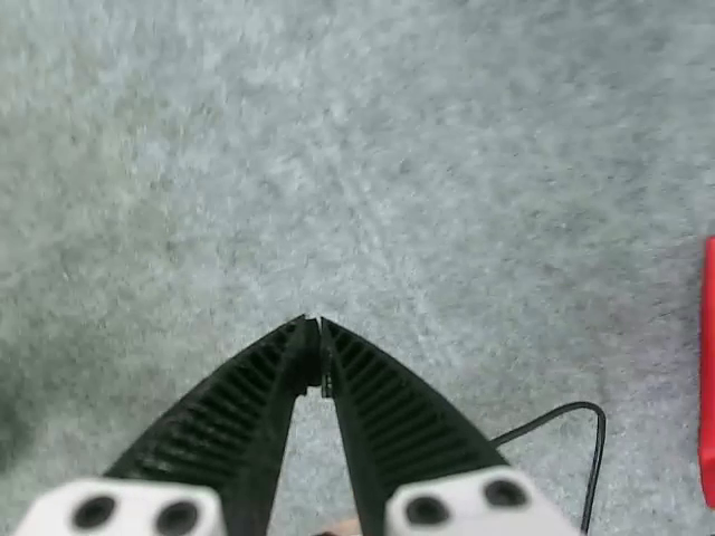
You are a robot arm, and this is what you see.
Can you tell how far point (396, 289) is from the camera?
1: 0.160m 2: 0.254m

2

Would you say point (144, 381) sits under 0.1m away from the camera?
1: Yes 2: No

2

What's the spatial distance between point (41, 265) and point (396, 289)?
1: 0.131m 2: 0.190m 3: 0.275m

2

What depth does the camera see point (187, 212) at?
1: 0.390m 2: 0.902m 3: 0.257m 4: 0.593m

3

